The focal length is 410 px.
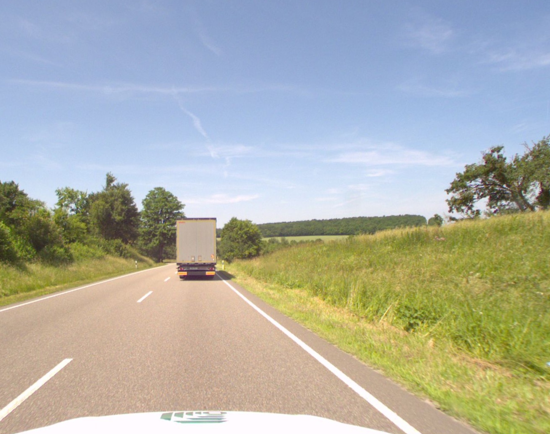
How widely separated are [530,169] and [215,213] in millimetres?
27076

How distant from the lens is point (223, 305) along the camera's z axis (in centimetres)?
1249

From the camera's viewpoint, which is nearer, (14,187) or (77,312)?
(77,312)

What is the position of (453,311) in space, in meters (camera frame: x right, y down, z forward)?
(3.03, 1.70, 8.00)

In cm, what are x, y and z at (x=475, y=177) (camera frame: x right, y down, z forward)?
(1797, -340, 4393)

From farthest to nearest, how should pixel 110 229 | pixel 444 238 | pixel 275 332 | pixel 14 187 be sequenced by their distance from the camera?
pixel 14 187 → pixel 110 229 → pixel 444 238 → pixel 275 332

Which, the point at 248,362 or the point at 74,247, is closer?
the point at 248,362

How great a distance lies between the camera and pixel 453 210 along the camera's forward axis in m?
46.5

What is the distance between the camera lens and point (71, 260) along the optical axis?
33.9 m

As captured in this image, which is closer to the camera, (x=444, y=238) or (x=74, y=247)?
(x=444, y=238)

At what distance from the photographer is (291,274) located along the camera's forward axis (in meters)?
21.4

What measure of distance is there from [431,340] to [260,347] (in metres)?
3.12

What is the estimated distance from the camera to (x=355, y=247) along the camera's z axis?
2367cm

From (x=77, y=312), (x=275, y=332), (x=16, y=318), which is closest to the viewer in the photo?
(x=275, y=332)

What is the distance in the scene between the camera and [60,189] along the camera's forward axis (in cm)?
5637

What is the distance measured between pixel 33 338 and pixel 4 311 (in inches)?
188

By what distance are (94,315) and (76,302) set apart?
337 centimetres

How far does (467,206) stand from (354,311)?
3931 centimetres

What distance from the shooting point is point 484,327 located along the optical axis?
22.8ft

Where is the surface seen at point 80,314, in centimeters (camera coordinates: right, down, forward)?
(-524, 256, 1000)

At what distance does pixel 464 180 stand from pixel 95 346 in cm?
4313

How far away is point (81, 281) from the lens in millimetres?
22822

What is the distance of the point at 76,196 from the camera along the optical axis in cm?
5610
